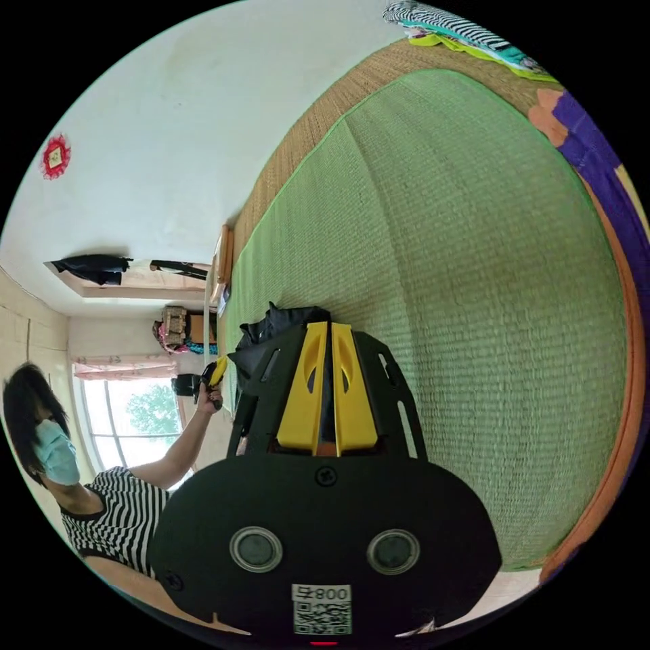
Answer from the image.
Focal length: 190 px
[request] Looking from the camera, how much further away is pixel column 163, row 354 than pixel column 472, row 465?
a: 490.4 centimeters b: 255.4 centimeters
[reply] b
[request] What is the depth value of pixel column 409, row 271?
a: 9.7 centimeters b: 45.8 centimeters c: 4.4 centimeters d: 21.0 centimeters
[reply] d
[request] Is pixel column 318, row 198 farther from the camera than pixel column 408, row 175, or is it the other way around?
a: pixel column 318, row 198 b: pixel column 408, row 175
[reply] a
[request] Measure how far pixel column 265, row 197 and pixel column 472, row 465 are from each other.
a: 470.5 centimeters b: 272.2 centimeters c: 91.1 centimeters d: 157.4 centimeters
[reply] c
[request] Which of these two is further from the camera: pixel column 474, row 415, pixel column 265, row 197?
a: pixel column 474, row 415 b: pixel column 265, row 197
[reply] b
